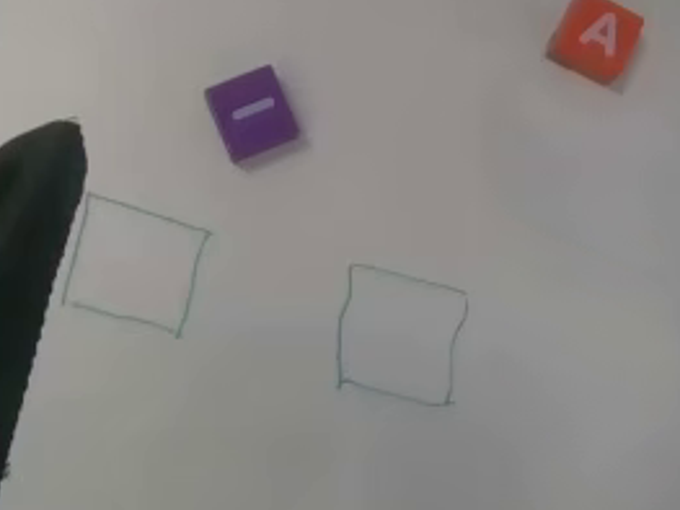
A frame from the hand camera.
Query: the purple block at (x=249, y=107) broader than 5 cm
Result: No.
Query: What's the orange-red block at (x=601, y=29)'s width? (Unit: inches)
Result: 1.3 in.
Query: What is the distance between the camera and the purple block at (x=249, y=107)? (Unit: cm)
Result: 33.7 cm.
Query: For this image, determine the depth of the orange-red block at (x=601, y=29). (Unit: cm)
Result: 35.2 cm.
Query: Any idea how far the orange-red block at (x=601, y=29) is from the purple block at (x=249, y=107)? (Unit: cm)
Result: 15.1 cm.
